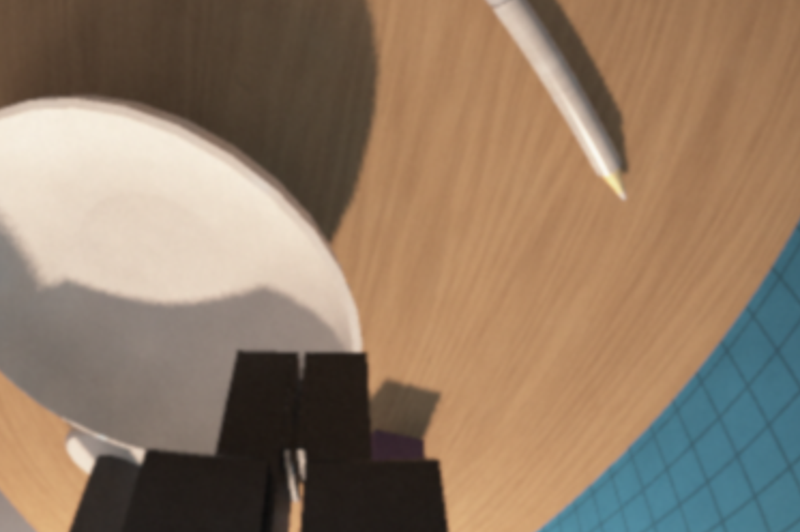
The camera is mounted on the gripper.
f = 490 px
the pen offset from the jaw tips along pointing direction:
0.075 m
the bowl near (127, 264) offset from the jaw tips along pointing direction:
0.089 m
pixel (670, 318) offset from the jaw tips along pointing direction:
0.084 m
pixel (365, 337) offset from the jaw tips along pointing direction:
0.090 m
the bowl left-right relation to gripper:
Left
